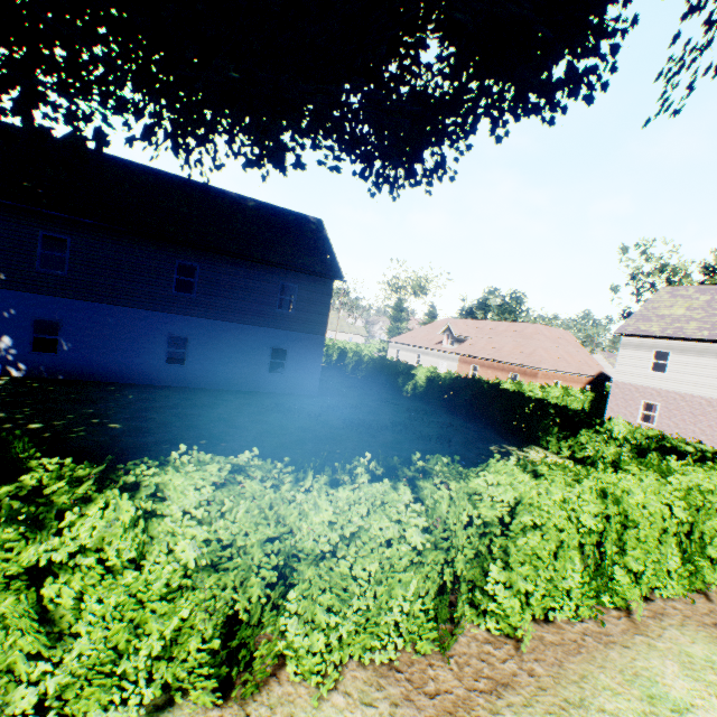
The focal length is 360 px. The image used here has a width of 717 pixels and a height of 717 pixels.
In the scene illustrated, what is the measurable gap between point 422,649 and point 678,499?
563 cm

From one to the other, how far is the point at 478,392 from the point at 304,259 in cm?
1273

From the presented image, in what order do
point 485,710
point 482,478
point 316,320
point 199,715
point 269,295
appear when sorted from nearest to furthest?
point 199,715
point 485,710
point 482,478
point 269,295
point 316,320

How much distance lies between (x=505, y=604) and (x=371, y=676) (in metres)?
2.04

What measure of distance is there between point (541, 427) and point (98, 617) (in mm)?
17333

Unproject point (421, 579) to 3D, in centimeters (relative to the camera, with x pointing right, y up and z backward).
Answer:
(81, -282, -456)

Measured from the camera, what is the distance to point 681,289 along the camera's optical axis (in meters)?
27.1

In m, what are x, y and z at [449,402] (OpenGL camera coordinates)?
(5.89, -2.85, -23.11)

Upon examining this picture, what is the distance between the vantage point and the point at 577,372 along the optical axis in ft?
110

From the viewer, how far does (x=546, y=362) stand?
32281 millimetres

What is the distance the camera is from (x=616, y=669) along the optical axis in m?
5.01

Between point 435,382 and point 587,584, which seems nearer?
point 587,584

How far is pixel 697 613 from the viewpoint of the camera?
21.4 feet

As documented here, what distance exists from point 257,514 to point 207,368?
16.1m

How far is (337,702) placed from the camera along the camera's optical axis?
156 inches

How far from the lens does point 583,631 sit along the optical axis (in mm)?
5633

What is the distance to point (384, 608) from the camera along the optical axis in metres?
3.98

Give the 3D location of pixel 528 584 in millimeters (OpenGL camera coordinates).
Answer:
(2412, -3207, -5094)

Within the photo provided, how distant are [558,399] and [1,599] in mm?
30408

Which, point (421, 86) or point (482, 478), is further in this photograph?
point (421, 86)

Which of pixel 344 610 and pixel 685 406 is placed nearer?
pixel 344 610

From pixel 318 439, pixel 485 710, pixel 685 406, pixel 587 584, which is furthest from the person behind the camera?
pixel 685 406

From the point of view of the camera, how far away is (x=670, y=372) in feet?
76.4
